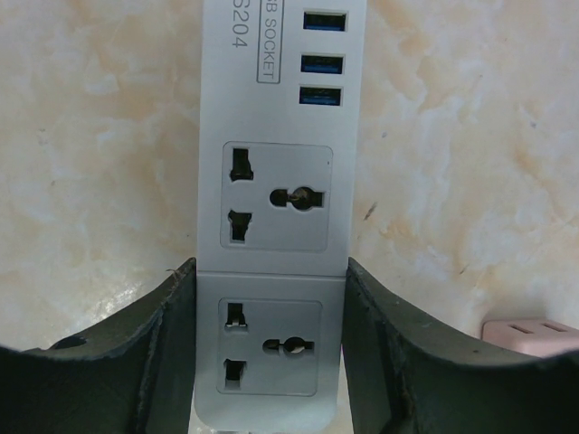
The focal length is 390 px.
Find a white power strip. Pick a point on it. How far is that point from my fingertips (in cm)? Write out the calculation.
Where the fingertips would meet: at (271, 267), depth ~ 14.9 cm
White power strip: at (282, 45), depth ~ 11.9 cm
Ahead = object depth - fingertip depth = 11.9 - 14.9 = -3.0 cm
Right of the fingertips ~ 0.3 cm
Down from the fingertips ~ -7.2 cm
Total distance = sqrt(ahead**2 + right**2 + down**2) = sqrt((-3.0)**2 + 0.3**2 + (-7.2)**2) = 7.8 cm
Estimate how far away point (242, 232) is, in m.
0.13
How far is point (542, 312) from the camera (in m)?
0.20
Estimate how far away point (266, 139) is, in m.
0.12
